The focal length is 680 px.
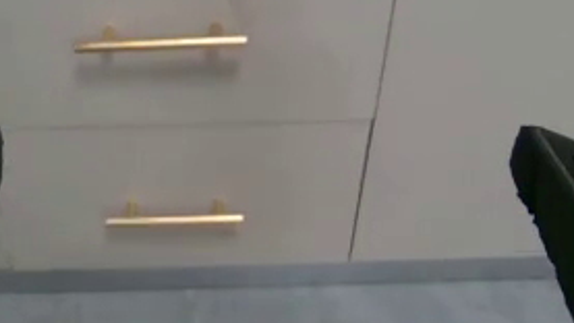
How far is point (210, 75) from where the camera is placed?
0.65m

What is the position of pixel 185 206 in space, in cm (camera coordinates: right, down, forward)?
(-11.8, 5.1, 76.8)

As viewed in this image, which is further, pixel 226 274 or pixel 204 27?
pixel 226 274

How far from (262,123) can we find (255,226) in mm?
161

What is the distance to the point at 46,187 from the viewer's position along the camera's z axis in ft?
2.37

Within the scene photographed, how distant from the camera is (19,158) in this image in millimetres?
688

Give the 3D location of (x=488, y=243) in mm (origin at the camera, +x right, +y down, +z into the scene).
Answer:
(247, 103, 881)

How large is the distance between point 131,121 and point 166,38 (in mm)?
105

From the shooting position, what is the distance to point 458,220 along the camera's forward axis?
0.84 m

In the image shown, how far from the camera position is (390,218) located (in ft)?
2.70

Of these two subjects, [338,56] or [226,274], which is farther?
[226,274]

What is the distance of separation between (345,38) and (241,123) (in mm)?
136

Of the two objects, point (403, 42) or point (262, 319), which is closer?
point (403, 42)

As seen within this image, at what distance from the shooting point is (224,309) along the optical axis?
0.90 m

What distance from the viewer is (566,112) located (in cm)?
74.1

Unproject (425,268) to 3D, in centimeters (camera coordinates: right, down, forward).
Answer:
(17.9, 14.1, 92.2)

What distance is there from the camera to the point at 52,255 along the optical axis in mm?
807

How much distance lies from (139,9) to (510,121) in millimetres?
400

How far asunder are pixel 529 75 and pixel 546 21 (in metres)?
0.06

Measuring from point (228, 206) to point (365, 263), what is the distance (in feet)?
0.76

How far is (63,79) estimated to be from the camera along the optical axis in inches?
24.68
